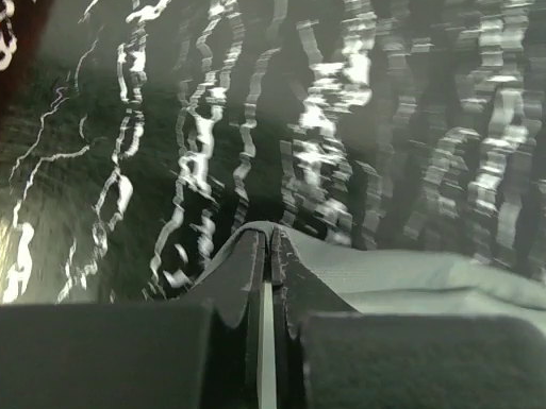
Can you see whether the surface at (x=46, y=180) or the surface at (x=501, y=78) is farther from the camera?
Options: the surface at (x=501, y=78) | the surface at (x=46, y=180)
the surface at (x=501, y=78)
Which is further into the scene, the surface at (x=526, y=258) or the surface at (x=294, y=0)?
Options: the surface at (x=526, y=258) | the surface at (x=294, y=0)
the surface at (x=526, y=258)
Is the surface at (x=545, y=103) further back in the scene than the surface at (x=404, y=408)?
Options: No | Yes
Yes
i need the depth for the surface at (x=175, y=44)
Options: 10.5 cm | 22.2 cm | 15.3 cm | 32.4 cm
32.4 cm
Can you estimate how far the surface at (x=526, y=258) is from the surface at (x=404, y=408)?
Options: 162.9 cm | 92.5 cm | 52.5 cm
52.5 cm
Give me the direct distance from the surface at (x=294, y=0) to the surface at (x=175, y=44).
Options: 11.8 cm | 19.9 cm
11.8 cm
